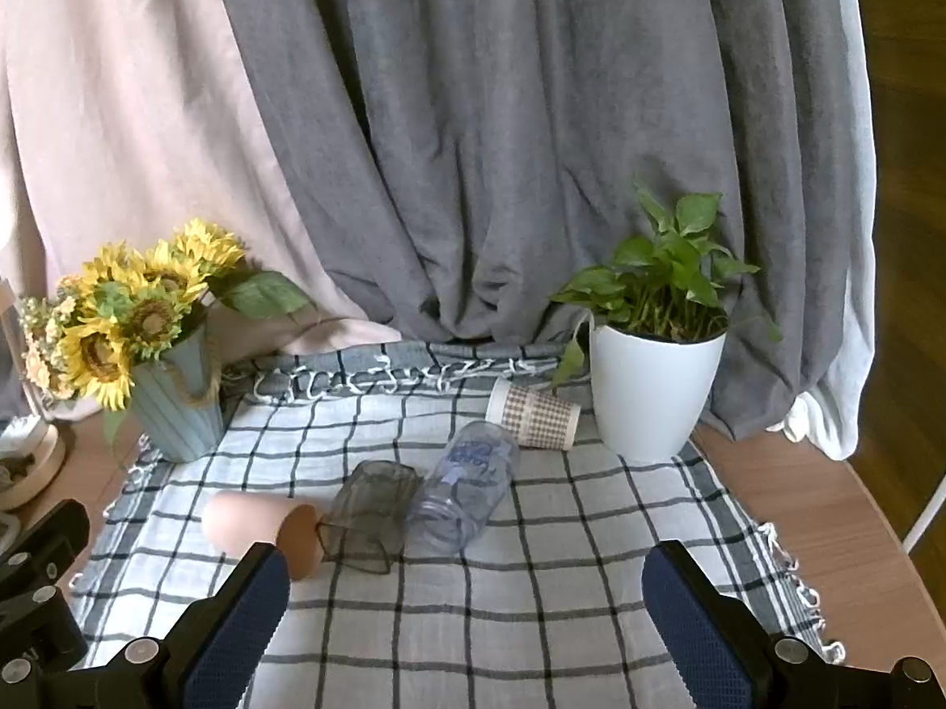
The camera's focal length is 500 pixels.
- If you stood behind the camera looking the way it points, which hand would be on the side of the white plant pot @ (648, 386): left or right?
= right
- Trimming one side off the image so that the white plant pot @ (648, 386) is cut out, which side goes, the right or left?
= right
